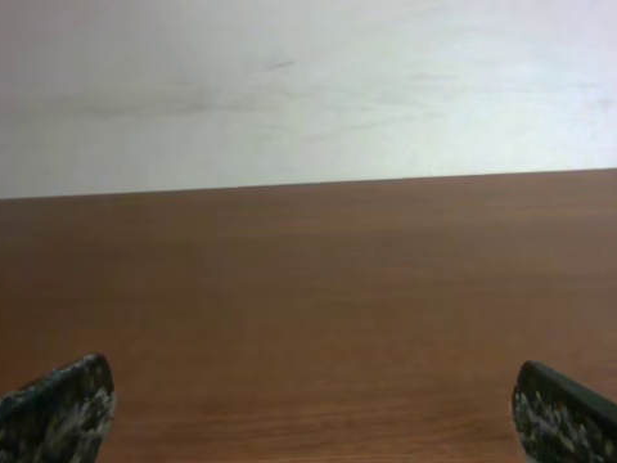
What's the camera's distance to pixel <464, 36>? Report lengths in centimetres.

52.5cm

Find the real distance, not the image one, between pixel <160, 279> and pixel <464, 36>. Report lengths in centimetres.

47.1cm

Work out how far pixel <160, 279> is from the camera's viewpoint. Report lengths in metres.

0.436m

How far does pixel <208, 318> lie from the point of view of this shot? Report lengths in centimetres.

37.8cm

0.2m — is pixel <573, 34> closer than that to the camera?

no

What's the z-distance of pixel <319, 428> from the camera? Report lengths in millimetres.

274mm

